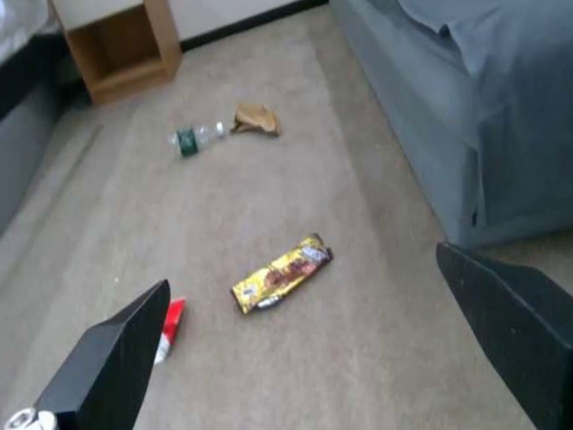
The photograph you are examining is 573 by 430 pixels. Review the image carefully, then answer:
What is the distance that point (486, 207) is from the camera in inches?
18.15

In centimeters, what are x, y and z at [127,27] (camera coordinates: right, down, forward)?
(-78.1, -68.8, 162.7)

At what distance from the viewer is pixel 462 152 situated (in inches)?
19.42

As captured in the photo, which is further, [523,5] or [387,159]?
[387,159]

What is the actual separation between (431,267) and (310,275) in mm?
217

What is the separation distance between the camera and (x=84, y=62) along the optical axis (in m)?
1.511

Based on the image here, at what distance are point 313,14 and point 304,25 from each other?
0.100 meters

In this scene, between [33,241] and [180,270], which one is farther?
[33,241]

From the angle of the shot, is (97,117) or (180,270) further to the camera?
(97,117)

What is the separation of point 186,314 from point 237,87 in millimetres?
851

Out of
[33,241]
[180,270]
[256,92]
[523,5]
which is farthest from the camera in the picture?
[256,92]

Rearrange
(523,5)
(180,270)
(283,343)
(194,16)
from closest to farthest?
(523,5)
(283,343)
(180,270)
(194,16)

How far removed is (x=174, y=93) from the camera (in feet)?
4.765

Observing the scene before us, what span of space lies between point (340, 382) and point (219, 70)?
4.130 ft

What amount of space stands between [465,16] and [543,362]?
457mm

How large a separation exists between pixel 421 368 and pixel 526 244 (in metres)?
0.260

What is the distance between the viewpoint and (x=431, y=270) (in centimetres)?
60.5

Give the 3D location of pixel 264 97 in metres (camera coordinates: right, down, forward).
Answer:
(-0.080, -0.317, 1.210)

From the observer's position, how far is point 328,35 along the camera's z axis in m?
1.456

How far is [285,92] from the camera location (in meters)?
1.196

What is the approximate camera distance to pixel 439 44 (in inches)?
18.54

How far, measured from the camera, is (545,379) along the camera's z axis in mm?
82

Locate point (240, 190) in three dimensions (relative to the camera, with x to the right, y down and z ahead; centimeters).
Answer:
(-12.2, -4.8, 88.5)
